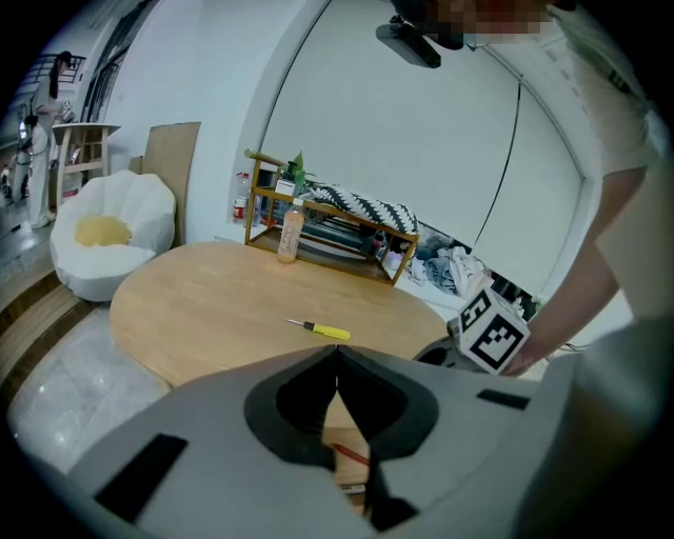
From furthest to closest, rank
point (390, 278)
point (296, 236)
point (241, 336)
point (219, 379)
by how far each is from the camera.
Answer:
point (390, 278) → point (296, 236) → point (241, 336) → point (219, 379)

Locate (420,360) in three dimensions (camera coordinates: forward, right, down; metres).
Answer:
(0.228, 0.139, 0.155)

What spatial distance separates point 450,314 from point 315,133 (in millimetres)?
1678

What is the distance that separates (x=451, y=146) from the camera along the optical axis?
791mm

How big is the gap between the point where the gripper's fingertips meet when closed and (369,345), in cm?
26.9

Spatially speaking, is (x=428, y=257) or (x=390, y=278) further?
(x=428, y=257)

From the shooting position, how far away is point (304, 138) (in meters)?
0.828

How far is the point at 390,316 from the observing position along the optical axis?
0.470 metres

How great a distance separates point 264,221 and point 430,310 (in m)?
1.153

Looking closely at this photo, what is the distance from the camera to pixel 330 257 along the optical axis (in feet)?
2.661

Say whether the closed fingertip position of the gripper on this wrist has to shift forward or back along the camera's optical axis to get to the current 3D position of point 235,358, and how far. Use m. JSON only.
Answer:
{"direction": "forward", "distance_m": 0.108}

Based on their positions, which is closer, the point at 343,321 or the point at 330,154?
the point at 343,321

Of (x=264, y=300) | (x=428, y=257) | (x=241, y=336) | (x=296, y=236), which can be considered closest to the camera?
(x=241, y=336)

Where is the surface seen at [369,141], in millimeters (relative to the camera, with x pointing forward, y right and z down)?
(826, 194, -792)

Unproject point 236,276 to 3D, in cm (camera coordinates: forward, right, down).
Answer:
(40.1, -28.4, 2.2)

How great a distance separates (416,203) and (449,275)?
0.582 metres

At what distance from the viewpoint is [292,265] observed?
557 mm

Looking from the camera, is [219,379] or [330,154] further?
[330,154]

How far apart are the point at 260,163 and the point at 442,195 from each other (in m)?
1.127

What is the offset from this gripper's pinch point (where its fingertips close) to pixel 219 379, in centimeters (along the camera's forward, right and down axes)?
(-5.5, -6.3, -0.2)

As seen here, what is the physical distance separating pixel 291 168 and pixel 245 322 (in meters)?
0.551

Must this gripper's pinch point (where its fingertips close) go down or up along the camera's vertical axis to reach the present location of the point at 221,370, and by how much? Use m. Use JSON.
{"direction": "down", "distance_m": 0.106}

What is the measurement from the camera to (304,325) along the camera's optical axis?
326 mm

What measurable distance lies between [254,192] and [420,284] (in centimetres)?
108.3

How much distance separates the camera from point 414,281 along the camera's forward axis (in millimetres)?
1020

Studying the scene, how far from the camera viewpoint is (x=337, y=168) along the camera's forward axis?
2.982 feet

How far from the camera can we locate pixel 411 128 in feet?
2.527
